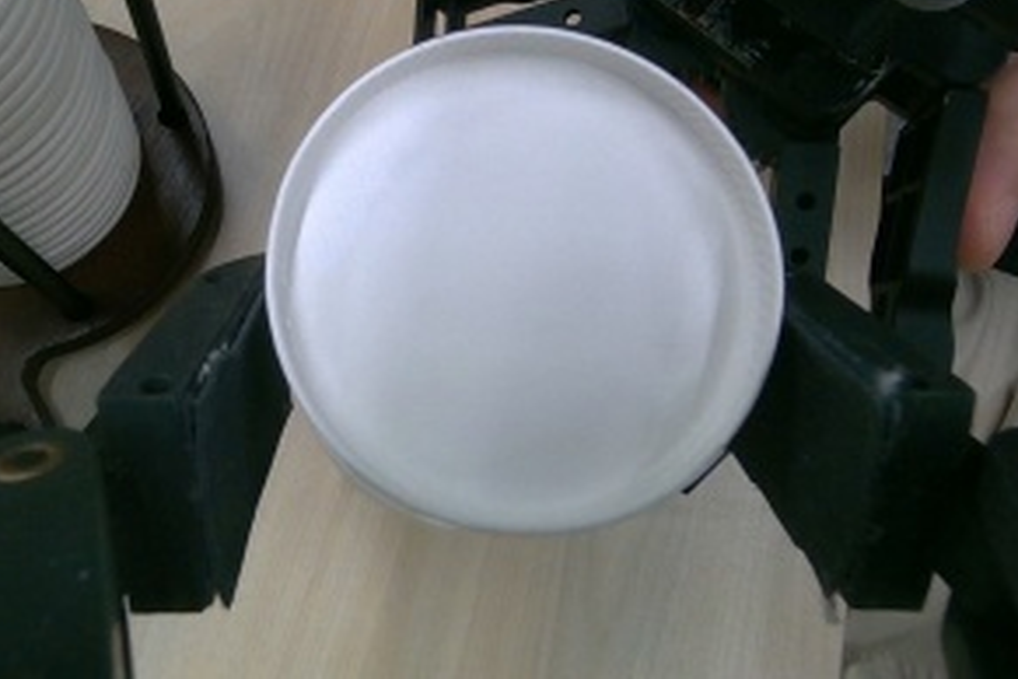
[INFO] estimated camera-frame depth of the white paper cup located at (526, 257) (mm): 82
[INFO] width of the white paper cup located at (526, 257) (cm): 5
